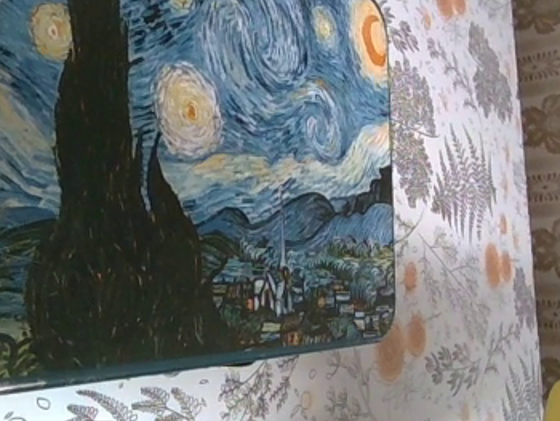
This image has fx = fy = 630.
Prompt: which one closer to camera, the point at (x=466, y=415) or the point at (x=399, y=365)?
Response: That's the point at (x=399, y=365).

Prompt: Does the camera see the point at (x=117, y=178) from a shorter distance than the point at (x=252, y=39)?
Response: Yes.

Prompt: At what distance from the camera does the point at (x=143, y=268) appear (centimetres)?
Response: Around 13 centimeters.

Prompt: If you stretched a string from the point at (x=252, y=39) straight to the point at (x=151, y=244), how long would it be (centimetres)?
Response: Roughly 7 centimeters.

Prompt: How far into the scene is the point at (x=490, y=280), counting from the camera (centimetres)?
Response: Somewhere near 56 centimeters.

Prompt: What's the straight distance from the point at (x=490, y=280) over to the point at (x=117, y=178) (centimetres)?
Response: About 49 centimeters, straight-line.

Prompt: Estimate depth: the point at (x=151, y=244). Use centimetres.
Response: That's 14 centimeters.

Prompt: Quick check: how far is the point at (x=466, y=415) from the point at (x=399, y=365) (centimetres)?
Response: It's about 12 centimeters.

